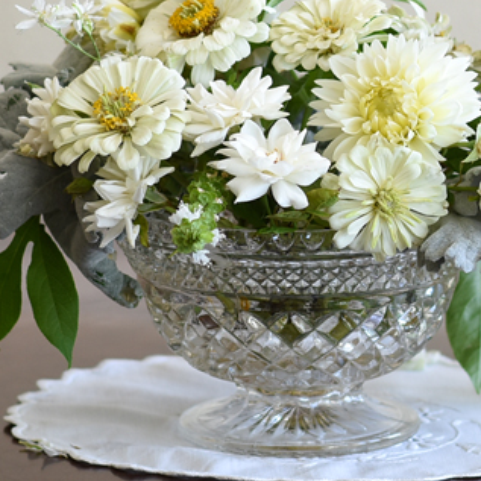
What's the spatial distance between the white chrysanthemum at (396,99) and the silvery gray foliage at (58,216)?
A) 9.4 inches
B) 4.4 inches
A
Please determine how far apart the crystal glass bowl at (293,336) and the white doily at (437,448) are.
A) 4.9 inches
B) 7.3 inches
A
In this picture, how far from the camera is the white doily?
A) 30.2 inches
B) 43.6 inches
B
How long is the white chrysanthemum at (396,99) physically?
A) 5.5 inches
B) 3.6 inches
B
